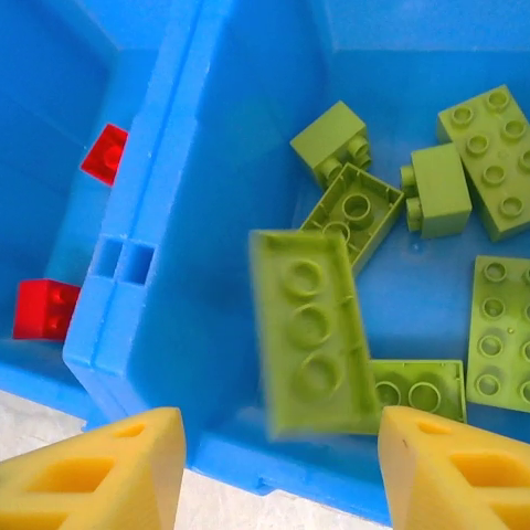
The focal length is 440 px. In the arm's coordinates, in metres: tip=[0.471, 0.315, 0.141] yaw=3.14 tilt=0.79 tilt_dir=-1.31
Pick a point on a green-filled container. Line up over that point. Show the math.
Green-filled container: at (389, 44)
Where the gripper would land: (305, 423)
Error right in the picture ≈ 0.037 m
Error up in the picture ≈ 0.188 m
Picture right, in the arm's axes = (cos(yaw), sin(yaw)) = (cos(3.14), sin(3.14)) = (-1.000, 0.002)
Picture up, in the arm's axes = (-sin(yaw), cos(yaw)) = (-0.002, -1.000)
Move = error right * picture right + error up * picture up = 0.037 * (-1.000, 0.002) + 0.188 * (-0.002, -1.000) = (-0.037, -0.188) m
Goal = tip + move = (0.471, 0.315) + (-0.037, -0.188) = (0.434, 0.127) m
Distance to move = sqrt((-0.037)^2 + (-0.188)^2) = 0.192 m
Already lined up (within 0.02 m)? 0.192 >= 0.02, so no
